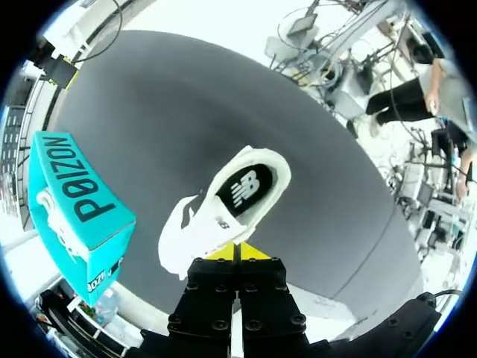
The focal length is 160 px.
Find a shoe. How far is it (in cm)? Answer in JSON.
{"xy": [216, 216], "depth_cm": 19.4}
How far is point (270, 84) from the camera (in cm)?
26.2
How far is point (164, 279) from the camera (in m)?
0.31
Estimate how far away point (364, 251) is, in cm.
32.1
